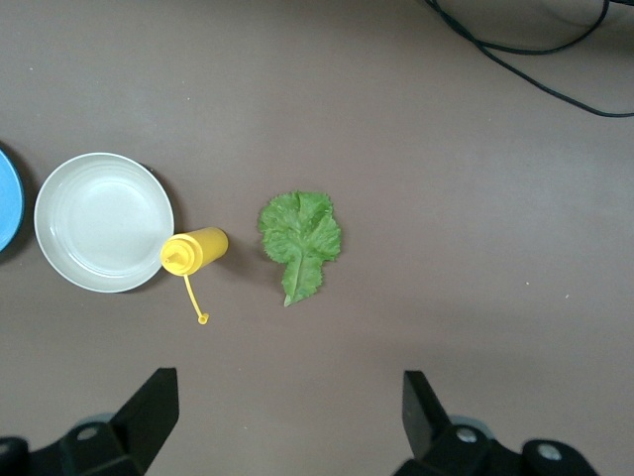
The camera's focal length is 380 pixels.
Could you check if the lettuce leaf is to the left or right of the yellow squeeze bottle in this image? Answer in JSON.
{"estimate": "right"}
Quick check: is the lettuce leaf more than 5.1 cm wide? Answer in JSON.
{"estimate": true}
